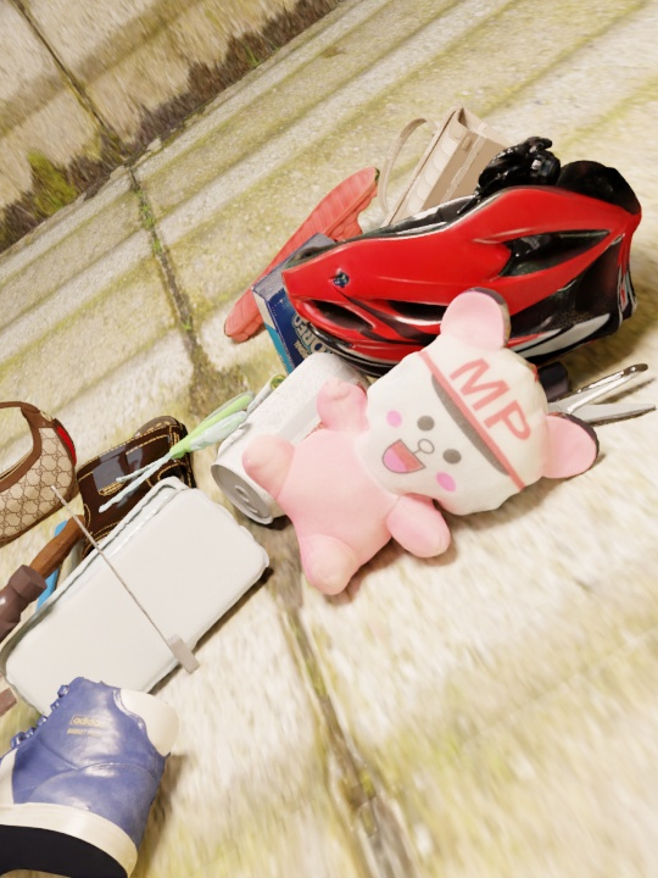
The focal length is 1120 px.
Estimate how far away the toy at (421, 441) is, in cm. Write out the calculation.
Edge pixels: (319, 592), (580, 421)
Real size across the view: about 21.0 cm
Apparent size = sqrt((580 - 319)^2 + (592 - 421)^2) = 312 px
Distance = focal length * real size / apparent size = 1120 * 21.0 / 312 = 75.4 cm
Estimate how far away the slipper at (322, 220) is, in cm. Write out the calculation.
Edge pixels: (377, 177), (223, 332)
Real size across the view: about 24.5 cm
Apparent size = sqrt((377 - 223)^2 + (332 - 177)^2) = 218 px
Distance = focal length * real size / apparent size = 1120 * 24.5 / 218 = 125.9 cm
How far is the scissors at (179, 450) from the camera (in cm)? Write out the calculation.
Edge pixels: (98, 508), (256, 399)
Real size across the view: about 16.0 cm
Apparent size = sqrt((256 - 98)^2 + (508 - 399)^2) = 192 px
Distance = focal length * real size / apparent size = 1120 * 16.0 / 192 = 93.3 cm
